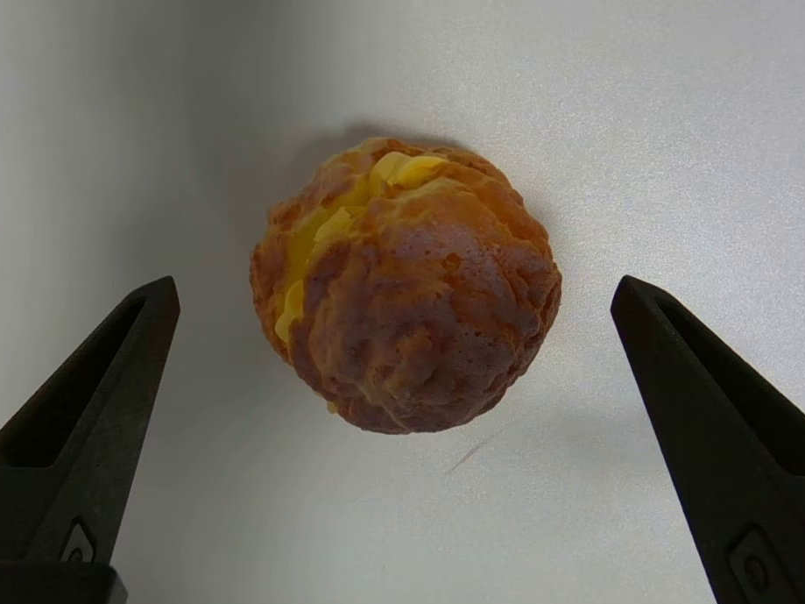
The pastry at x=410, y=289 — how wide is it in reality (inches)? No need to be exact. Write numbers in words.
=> three inches
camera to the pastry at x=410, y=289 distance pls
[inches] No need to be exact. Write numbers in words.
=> five inches
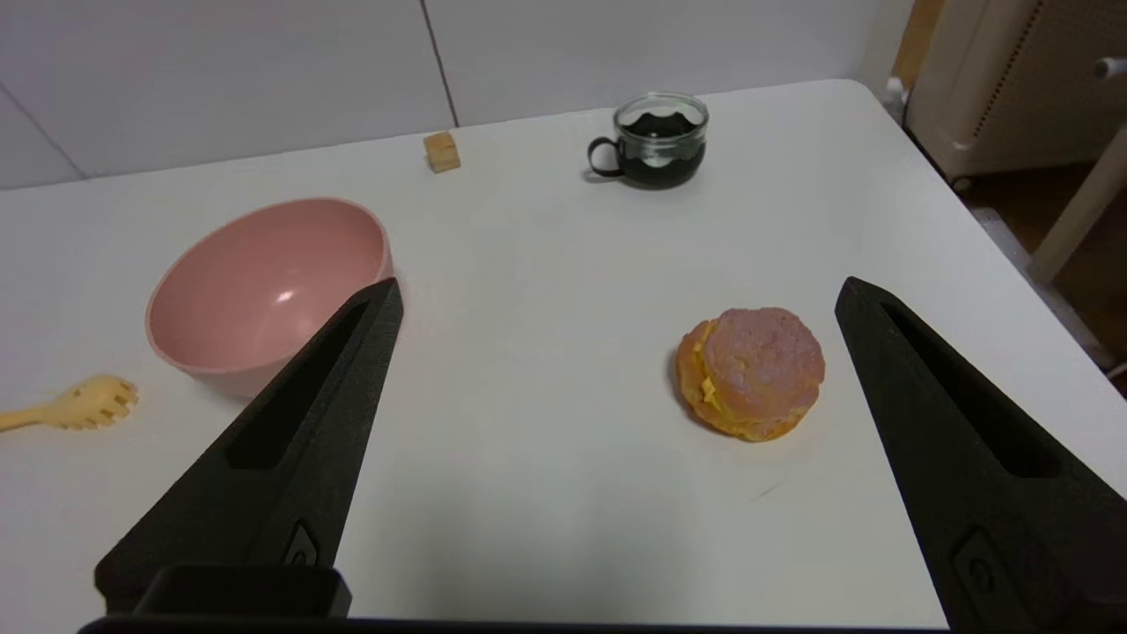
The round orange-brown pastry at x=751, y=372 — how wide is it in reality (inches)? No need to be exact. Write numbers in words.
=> three inches
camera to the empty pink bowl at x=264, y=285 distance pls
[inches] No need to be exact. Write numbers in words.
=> sixteen inches
